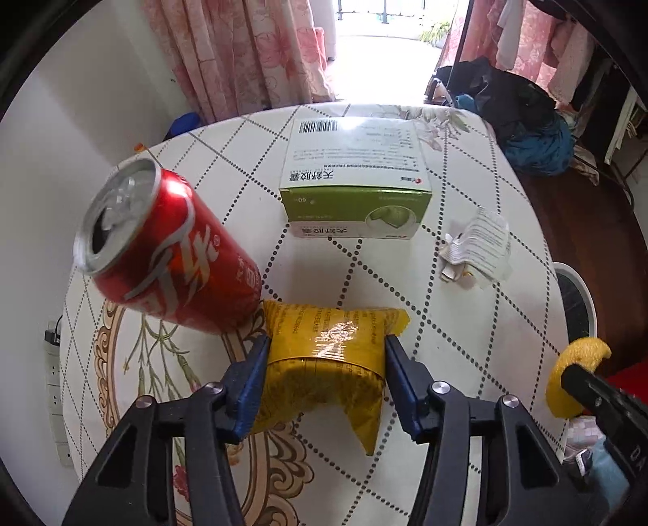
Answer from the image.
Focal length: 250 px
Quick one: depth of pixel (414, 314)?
16.3 cm

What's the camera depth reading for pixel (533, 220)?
18.1 cm

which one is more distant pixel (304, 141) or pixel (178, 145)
pixel (178, 145)

